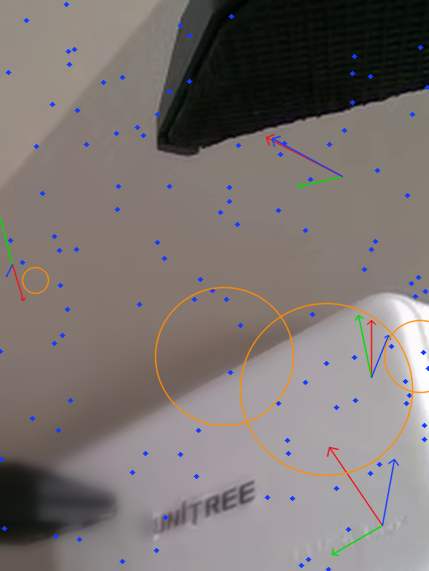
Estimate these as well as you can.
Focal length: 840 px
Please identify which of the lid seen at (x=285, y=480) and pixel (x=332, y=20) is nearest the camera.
pixel (x=332, y=20)
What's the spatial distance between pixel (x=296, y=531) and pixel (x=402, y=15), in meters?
0.204 meters
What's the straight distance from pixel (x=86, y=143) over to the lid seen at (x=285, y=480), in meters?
0.249 meters
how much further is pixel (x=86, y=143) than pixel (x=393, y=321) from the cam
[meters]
0.203 meters
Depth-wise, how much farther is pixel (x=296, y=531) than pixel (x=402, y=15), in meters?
0.178 meters
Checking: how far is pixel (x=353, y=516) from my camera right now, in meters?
0.246 meters
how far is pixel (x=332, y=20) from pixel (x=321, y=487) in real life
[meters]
0.196 meters
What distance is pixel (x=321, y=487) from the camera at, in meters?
0.257 meters
